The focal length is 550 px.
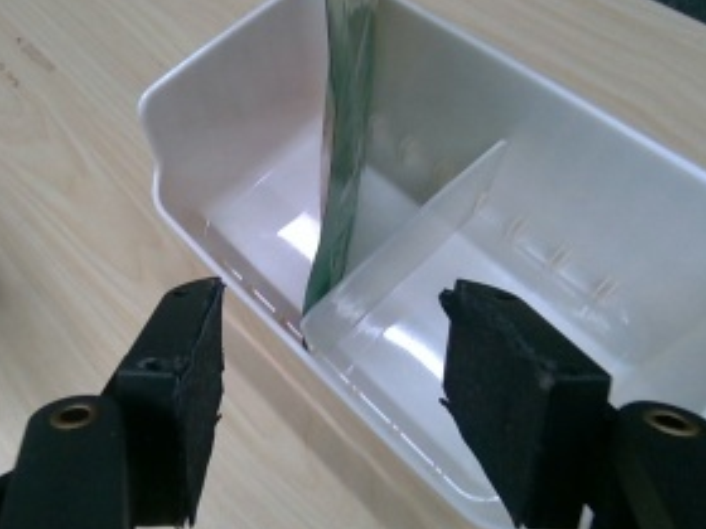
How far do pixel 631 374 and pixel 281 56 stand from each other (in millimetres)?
230

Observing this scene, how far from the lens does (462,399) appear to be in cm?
9.7

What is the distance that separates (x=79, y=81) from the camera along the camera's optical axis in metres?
0.36

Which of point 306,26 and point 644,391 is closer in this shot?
point 644,391

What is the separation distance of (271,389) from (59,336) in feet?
0.40

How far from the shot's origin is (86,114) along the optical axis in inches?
13.67

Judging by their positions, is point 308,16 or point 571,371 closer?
point 571,371

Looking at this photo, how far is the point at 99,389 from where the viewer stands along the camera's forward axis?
26.5cm

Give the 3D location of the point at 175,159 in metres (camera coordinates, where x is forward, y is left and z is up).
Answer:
(0.265, 0.089, 0.052)

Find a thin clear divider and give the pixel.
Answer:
[417, 235]

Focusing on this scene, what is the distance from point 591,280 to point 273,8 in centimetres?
20.1

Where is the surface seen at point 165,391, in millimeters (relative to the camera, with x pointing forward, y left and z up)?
(68, 24, -16)

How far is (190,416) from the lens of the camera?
0.238 feet

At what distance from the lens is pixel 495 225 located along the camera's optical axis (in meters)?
0.30

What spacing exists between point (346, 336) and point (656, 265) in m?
0.14

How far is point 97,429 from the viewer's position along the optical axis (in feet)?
0.20

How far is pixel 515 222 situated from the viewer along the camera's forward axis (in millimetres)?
294

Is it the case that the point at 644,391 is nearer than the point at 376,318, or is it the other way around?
the point at 644,391
